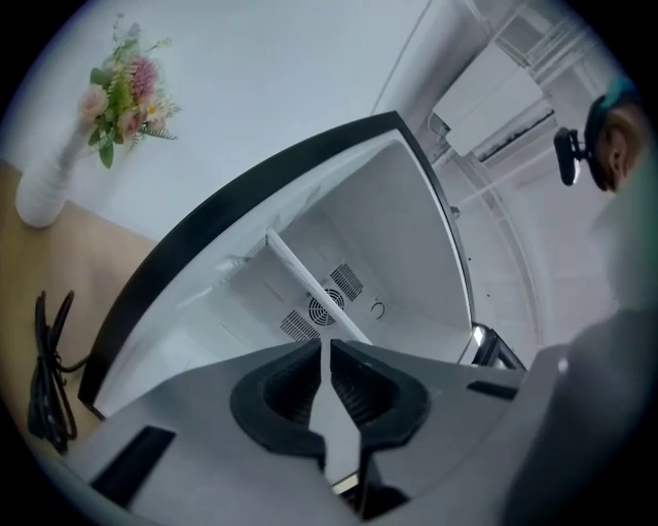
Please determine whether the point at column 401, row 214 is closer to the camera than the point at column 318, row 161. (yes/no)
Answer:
No.
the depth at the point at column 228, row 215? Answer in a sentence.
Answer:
Seen from the camera, the point at column 228, row 215 lies at a depth of 74 mm.
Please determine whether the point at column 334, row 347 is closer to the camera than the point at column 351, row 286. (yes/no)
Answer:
Yes.
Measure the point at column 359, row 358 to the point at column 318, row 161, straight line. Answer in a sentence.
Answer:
The 3D distance between the point at column 359, row 358 and the point at column 318, row 161 comes to 122 mm.
